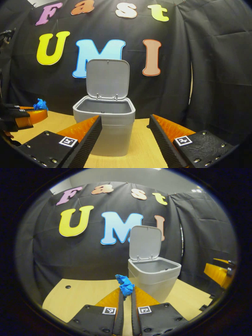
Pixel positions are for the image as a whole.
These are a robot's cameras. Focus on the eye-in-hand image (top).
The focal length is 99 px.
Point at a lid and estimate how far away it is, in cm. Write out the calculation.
Pixel: (107, 78)
Edge pixels: (86, 78), (129, 79)
Span in the image = √((129 − 86)² + (79 − 78)²) = 43 px
Real span ≈ 19.3 cm
Distance = focal length × real span ÷ span in the image = 99 × 19.3 ÷ 43 = 44.4 cm
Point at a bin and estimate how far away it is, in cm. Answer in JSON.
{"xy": [105, 127], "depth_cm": 24.7}
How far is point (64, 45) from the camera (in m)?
0.59
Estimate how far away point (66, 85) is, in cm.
60.3
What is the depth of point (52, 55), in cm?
56.9
